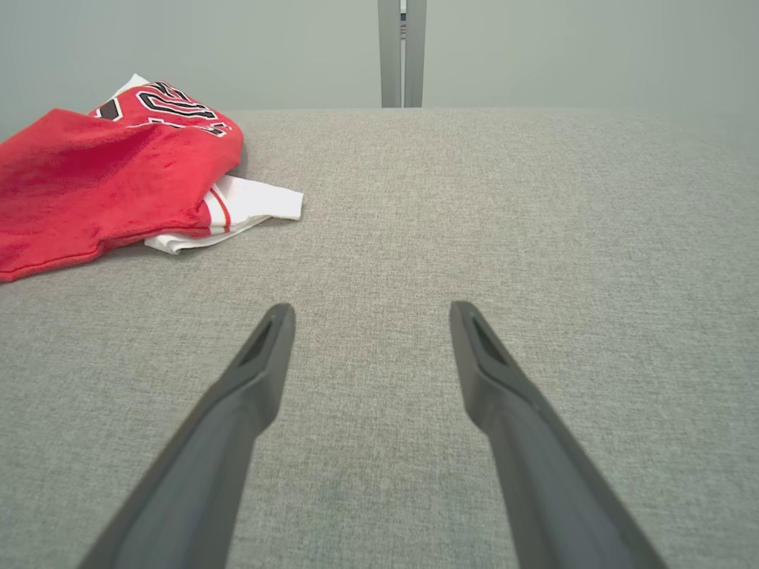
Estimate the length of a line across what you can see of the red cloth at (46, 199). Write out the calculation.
Physical size ≈ 9.1 cm
Endpoints: (30, 126), (62, 266)
Apparent size = √((62 − 30)² + (266 − 126)²) = 144 px
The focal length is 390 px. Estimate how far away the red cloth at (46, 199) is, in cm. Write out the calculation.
Depth = focal length × physical size ÷ apparent size = 390 × 9.1 ÷ 144 = 24.6 cm
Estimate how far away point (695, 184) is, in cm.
27.3
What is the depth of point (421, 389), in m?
0.177
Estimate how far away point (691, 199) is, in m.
0.259
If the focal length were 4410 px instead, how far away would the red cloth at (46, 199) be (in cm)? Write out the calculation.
Depth = focal length × physical size ÷ apparent size = 4410 × 9.1 ÷ 144 = 278.7 cm
